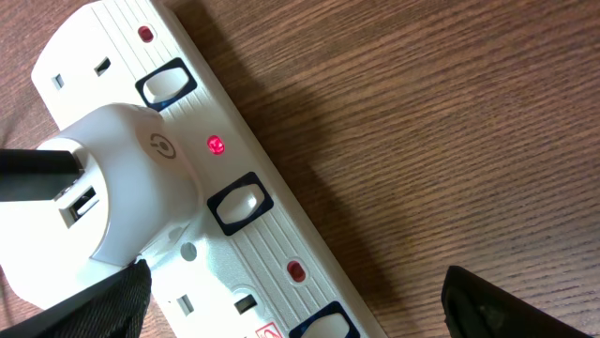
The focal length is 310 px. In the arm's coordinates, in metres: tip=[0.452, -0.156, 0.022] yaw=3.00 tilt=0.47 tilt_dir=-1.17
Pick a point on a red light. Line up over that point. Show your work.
Red light: at (216, 144)
Where the gripper would land: (304, 268)
Offset right in the picture ≈ -0.033 m
Offset up in the picture ≈ 0.043 m
Picture right, in the arm's axes = (cos(yaw), sin(yaw)) = (cos(3.00), sin(3.00)) = (-0.990, 0.141)
Picture up, in the arm's axes = (-sin(yaw), cos(yaw)) = (-0.141, -0.990)
Move = offset right · picture right + offset up · picture up = -0.033 · (-0.990, 0.141) + 0.043 · (-0.141, -0.990) = (0.027, -0.047) m
Target = tip + move = (0.452, -0.156) + (0.027, -0.047) = (0.479, -0.203) m
Distance to move = √(0.027² + (-0.047)²) = 0.054 m
Lined up already (within 0.02 m)? 0.054 ≥ 0.02, so no
